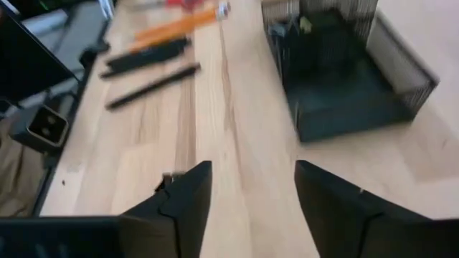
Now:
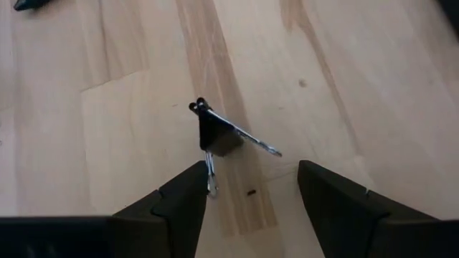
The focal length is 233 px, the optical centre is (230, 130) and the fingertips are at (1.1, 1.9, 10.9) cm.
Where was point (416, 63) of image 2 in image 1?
[278, 148]
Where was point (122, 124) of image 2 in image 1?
[137, 169]
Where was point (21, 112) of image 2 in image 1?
[91, 159]
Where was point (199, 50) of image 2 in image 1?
[182, 136]
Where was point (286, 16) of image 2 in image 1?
[226, 123]
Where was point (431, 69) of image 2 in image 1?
[284, 152]
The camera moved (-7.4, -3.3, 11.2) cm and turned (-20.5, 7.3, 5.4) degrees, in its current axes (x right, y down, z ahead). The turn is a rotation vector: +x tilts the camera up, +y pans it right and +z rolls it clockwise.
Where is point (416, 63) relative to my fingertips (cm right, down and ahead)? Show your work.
Match in image 1: (278, 148)
Lens distortion: small
Without the rotation = (278, 148) rotated by (20.5, -7.3, -5.4) degrees = (246, 60)
Shift in x = 246 − 416 = -170 px
Pixels from centre = 246 − 230 = 16 px
Depth = (focal length × move right − pixels from centre × move ahead) ÷ shift = (233 × (-7.4) − 16 × 11.2) ÷ (-170) = (-1724.2 − 179.2) ÷ (-170) = -1903.4 ÷ (-170) = 11.2 cm
Right of the camera ≈ 9.1 cm
Down from the camera ≈ -3.3 cm
From the fingertips = (right, down, depth) − fingertips = (9.1, -3.3, 11.2) − (1.1, 1.9, 10.9) = (8.0, -5.2, 0.3) cm
Between the fingers? no
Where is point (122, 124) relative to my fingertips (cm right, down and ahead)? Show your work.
Match in image 1: (137, 169)
Lens distortion: small
Without the rotation = (137, 169) rotated by (20.5, -7.3, -5.4) degrees = (101, 95)
Shift in y = 95 − 124 = -29 px
Pixels from centre = 95 − 130 = -35 px
Depth = (focal length × move down − pixels from centre × move ahead) ÷ shift = (233 × (-3.3) − (-35) × 11.2) ÷ (-29) = (-768.9 − (-392)) ÷ (-29) = -376.9 ÷ (-29) = 13.0 cm
Right of the camera = (x − centre x) × depth ÷ focal length = (122 − 230) × 13.0 ÷ 233 = -6.0 cm
Down from the camera = (y − centre y) × depth ÷ focal length = (124 − 130) × 13.0 ÷ 233 = -0.3 cm
From the fingertips = (right, down, depth) − fingertips = (-6.0, -0.3, 13.0) − (1.1, 1.9, 10.9) = (-7.1, -2.2, 2.1) cm
Between the fingers? no
